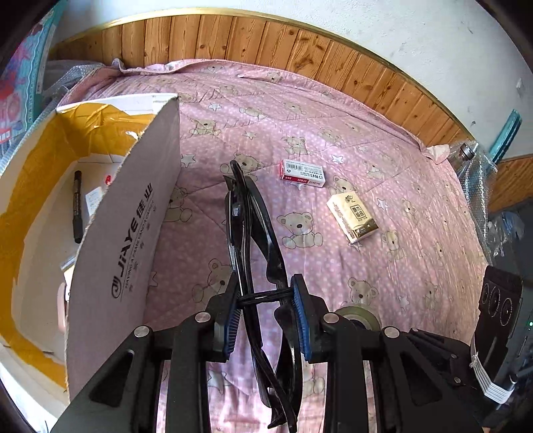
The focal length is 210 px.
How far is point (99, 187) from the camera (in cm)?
20.5
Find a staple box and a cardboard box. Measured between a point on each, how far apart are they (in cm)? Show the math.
Staple box: at (302, 173), depth ~ 30.7 cm
Cardboard box: at (123, 253), depth ~ 12.7 cm
Difference across the image ~ 19.3 cm
Depth difference = 30.7 - 12.7 = 18.0 cm
Total distance = sqrt(difference across the image**2 + depth difference**2) = sqrt(19.3**2 + 18.0**2) = 26.4 cm
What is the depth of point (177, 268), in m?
0.206
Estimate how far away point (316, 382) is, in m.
0.172
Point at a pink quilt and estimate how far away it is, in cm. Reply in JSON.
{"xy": [383, 266], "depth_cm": 27.4}
